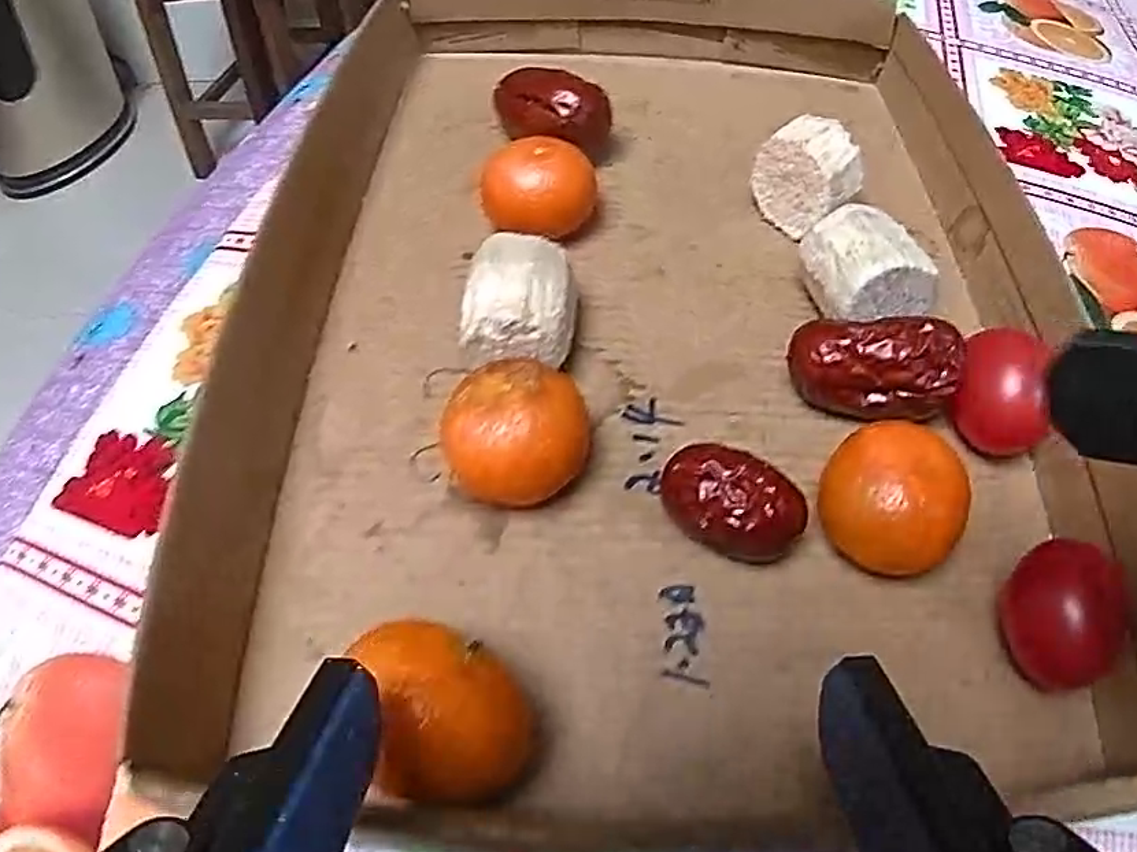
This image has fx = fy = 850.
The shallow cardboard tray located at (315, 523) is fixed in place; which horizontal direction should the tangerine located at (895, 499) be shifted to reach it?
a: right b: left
b: left
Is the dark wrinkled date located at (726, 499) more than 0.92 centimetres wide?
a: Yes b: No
a: Yes
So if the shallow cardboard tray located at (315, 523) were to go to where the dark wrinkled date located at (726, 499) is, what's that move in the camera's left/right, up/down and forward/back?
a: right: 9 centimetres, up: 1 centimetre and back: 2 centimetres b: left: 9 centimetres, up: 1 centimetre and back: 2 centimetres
a: right: 9 centimetres, up: 1 centimetre and back: 2 centimetres
